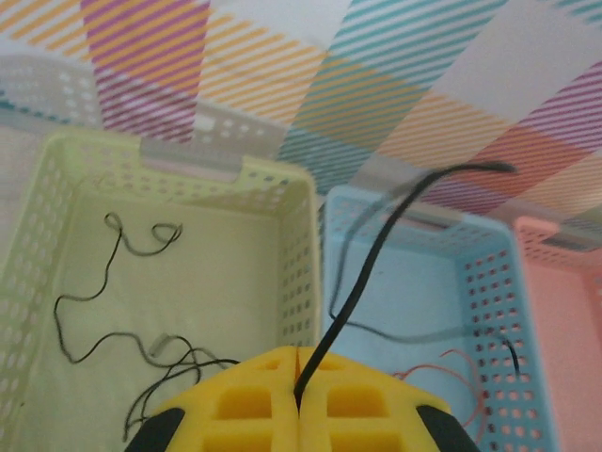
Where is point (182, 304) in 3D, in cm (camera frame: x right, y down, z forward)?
(-9.9, 6.8, 32.4)

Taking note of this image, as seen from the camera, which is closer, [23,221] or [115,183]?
[23,221]

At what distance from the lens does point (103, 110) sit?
352mm

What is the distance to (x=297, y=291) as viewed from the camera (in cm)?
31.6

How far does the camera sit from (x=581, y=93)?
27.8cm

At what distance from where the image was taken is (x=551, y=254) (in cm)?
45.2

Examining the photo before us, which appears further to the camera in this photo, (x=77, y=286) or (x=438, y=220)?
(x=438, y=220)

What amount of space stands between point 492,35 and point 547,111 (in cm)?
9.6

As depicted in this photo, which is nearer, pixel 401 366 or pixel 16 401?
pixel 16 401

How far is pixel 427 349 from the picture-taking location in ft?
1.26

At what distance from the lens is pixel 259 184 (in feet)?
1.07

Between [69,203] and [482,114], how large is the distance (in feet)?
1.14

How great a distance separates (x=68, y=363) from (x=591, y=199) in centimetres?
52.7

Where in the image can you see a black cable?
(376, 247)

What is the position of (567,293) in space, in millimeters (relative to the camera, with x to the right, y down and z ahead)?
(357, 87, 480)

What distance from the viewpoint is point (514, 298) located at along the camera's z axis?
0.36 meters

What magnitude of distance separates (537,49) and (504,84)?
3.2cm

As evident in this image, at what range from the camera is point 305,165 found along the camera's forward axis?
39.8 centimetres
